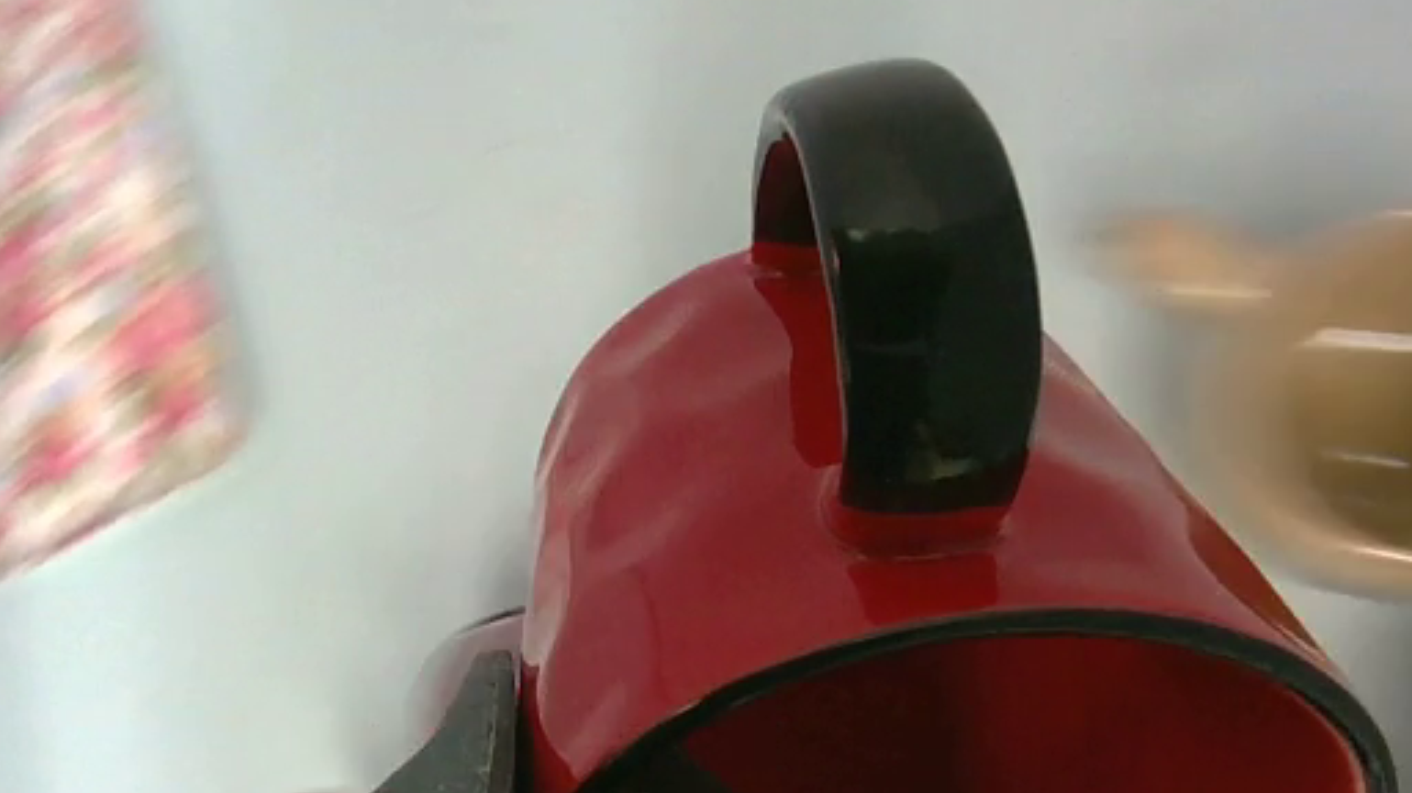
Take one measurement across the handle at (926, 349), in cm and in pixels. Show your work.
Actual size ≈ 4.5 cm
Endpoints: (837, 73), (986, 534)
Size in pixels = √((986 − 837)² + (534 − 73)²) = 484 px
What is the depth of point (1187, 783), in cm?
14.0
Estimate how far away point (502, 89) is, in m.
0.450
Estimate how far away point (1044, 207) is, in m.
0.362
